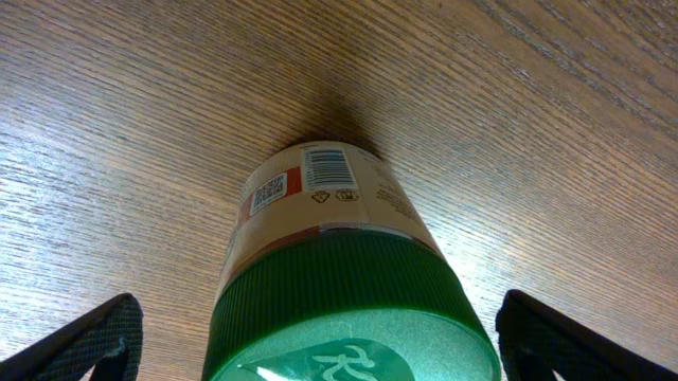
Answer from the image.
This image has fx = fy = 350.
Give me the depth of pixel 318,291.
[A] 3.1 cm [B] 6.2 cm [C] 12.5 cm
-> [B]
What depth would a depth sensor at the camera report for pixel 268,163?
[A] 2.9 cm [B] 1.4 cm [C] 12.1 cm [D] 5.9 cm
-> [C]
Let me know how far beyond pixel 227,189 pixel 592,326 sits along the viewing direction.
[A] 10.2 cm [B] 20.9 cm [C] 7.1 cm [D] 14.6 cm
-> [C]
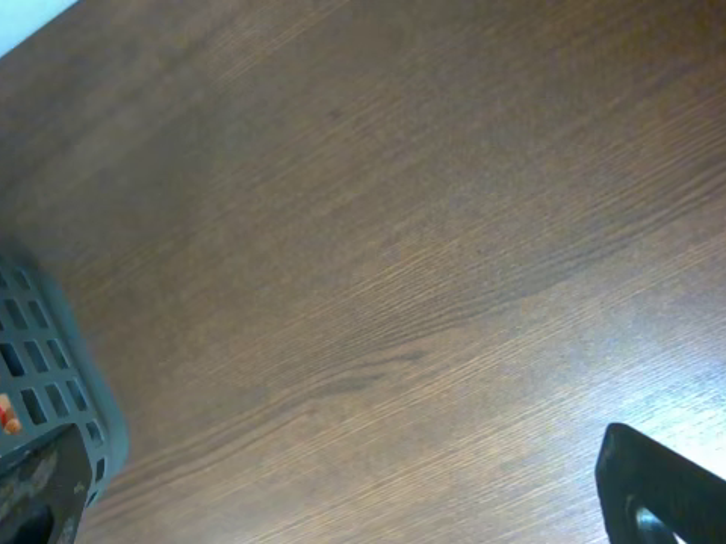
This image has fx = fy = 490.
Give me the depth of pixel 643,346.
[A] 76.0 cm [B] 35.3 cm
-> [B]
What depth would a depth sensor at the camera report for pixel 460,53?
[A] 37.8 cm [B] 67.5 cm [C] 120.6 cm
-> [A]
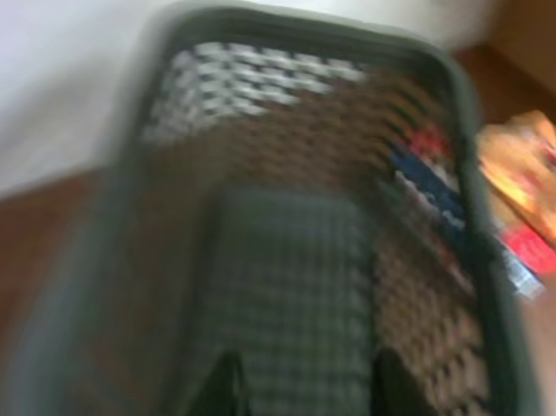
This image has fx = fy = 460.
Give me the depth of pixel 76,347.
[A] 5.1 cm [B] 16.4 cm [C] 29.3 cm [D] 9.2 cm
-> [C]
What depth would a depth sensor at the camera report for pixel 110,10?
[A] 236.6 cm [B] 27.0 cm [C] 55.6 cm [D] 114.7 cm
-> [C]
